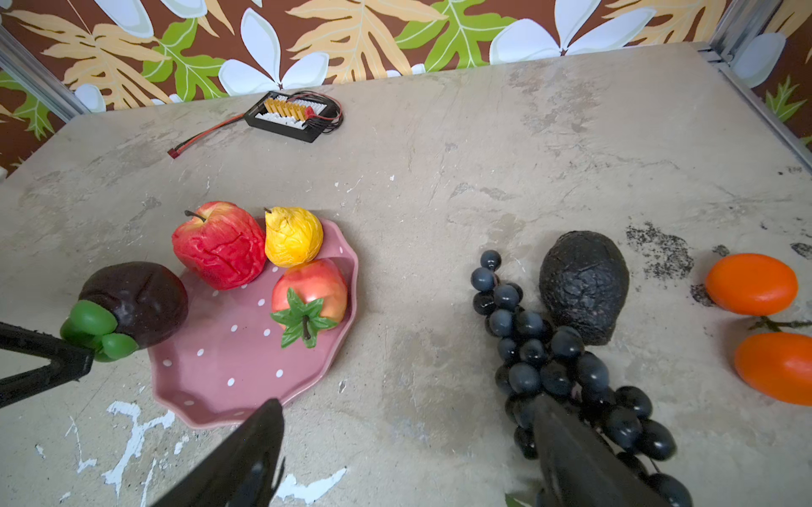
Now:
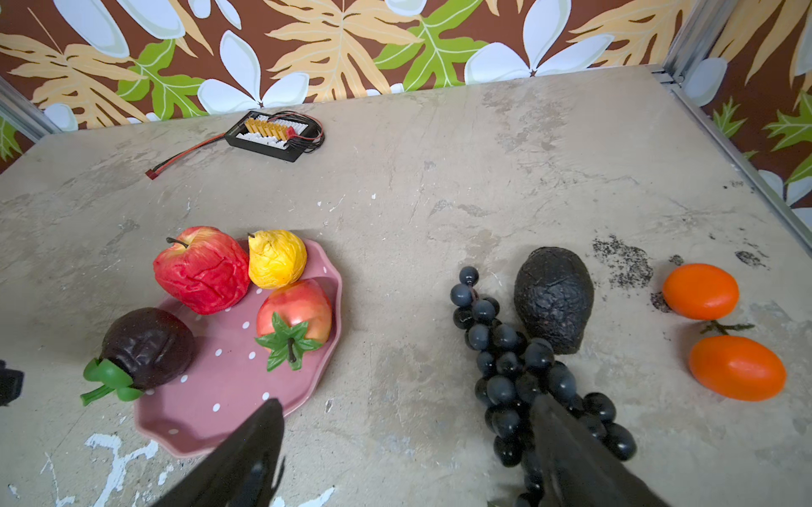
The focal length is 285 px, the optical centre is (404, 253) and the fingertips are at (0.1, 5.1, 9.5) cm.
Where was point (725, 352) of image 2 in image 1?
[780, 350]
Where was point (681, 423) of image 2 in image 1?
[722, 425]
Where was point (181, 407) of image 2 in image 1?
[197, 379]
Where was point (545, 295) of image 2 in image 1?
[575, 281]
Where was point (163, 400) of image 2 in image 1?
[180, 372]
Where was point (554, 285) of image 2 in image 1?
[586, 270]
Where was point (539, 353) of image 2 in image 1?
[566, 341]
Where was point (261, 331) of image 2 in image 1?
[276, 307]
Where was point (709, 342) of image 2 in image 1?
[760, 339]
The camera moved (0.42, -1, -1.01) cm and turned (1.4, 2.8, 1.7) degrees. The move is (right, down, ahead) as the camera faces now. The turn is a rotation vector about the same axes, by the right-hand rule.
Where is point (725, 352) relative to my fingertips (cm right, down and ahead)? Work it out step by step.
Same point in image 1: (780, 350)
Lens distortion: small
Corrected for the turn = (780, 350) rotated by (-1.4, -2.8, -1.7) degrees = (749, 341)
Disparity in x = 749 − 725 = 24 px
Pixels from centre = 749 − 404 = 345 px
Depth = (focal length × move right − pixels from centre × move ahead) / disparity = (285 × 0.42 − 345 × (-1.01)) / 24 = (119.7 − (-348.45)) / 24 = 468.15 / 24 = 19.5 cm
Right of the camera ≈ 22.1 cm
Down from the camera ≈ 6.4 cm
Offset = (right, down, depth) − fingertips = (22.1, 6.4, 19.5) − (0.1, 5.1, 9.5) = (22.0, 1.3, 10.0) cm
Between the fingers? no
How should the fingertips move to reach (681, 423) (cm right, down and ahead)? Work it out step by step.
Same point in image 1: (722, 425)
Lens distortion: small
Corrected for the turn = (722, 425) rotated by (-1.4, -2.8, -1.7) degrees = (701, 416)
Disparity in x = 701 − 681 = 20 px
Pixels from centre = 701 − 404 = 297 px
Depth = (focal length × move right − pixels from centre × move ahead) / disparity = (285 × 0.42 − 297 × (-1.01)) / 20 = (119.7 − (-299.97)) / 20 = 419.67 / 20 = 21.0 cm
Right of the camera ≈ 20.5 cm
Down from the camera ≈ 11.8 cm
Offset = (right, down, depth) − fingertips = (20.5, 11.8, 21.0) − (0.1, 5.1, 9.5) = (20.4, 6.7, 11.5) cm
Between the fingers? no
